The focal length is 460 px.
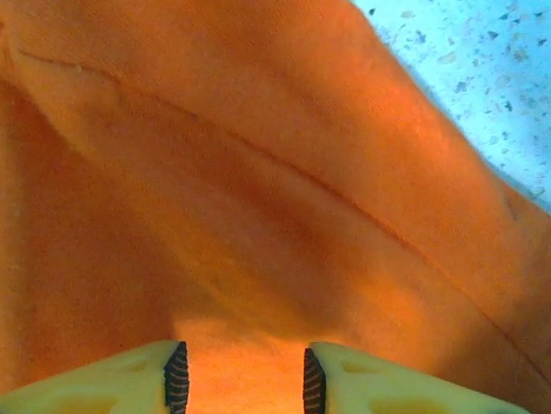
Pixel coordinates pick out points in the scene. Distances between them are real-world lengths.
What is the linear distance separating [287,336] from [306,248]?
0.071ft

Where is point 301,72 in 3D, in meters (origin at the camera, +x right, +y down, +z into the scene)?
(0.006, -0.029, 0.098)

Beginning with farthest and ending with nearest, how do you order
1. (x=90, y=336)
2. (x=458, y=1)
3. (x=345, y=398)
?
(x=458, y=1)
(x=90, y=336)
(x=345, y=398)

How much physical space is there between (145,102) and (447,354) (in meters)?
0.104

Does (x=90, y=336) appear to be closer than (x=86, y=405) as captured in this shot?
No

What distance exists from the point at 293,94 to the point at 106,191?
4.5 centimetres

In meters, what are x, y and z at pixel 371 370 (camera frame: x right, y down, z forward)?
(0.016, 0.027, 0.078)

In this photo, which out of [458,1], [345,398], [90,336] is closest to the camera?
[345,398]

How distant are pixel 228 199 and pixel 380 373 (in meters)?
0.045

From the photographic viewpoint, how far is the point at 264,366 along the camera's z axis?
0.110m

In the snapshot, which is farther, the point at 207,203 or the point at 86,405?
the point at 207,203

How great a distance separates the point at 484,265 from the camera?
128 millimetres

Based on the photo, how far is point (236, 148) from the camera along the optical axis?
0.098m

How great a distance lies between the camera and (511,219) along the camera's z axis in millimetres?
129

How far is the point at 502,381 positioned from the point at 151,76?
0.129 metres

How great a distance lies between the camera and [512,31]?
0.122m

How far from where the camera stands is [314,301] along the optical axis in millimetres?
110

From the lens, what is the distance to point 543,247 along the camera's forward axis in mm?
135

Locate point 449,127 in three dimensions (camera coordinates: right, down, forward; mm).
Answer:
(42, -19, 116)

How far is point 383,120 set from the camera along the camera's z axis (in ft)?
0.354

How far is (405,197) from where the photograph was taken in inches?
4.53

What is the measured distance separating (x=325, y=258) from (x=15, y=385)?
7.1 cm

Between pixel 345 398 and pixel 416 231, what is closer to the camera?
pixel 345 398
